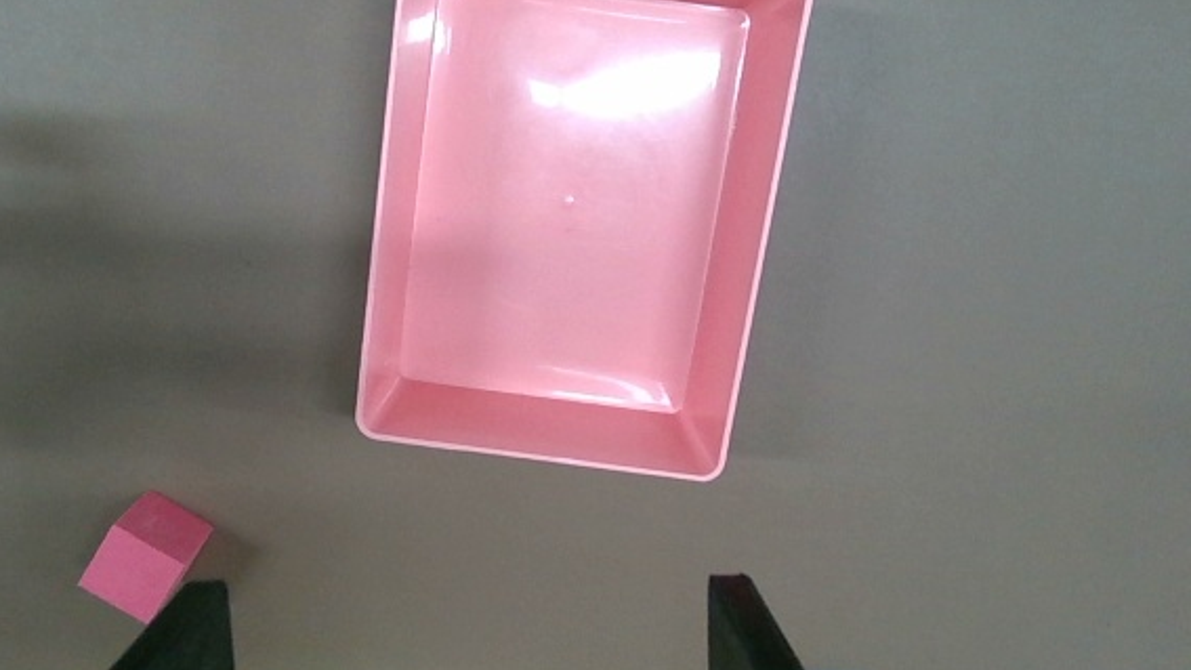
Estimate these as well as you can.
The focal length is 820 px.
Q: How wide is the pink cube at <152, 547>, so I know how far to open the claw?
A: 0.062 meters
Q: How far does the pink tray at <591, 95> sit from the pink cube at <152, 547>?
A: 0.462 meters
